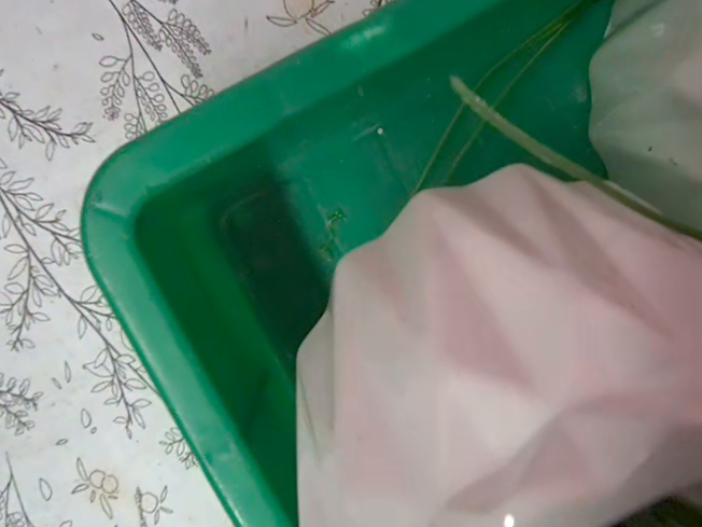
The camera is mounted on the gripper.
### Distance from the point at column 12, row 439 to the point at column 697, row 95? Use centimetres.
20.7cm.

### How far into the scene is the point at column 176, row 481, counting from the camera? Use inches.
8.9in.

